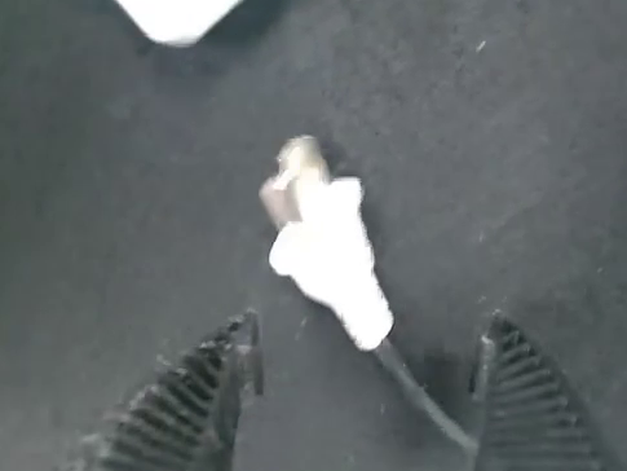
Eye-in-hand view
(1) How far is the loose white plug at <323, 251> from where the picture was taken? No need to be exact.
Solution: roughly 0.13 metres
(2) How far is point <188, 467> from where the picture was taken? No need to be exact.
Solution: roughly 0.09 metres
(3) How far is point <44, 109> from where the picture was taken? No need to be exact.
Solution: roughly 0.13 metres
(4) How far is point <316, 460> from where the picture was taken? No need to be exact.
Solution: roughly 0.16 metres
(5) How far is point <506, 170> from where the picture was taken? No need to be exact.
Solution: roughly 0.13 metres
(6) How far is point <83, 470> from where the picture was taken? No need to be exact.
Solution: roughly 0.08 metres
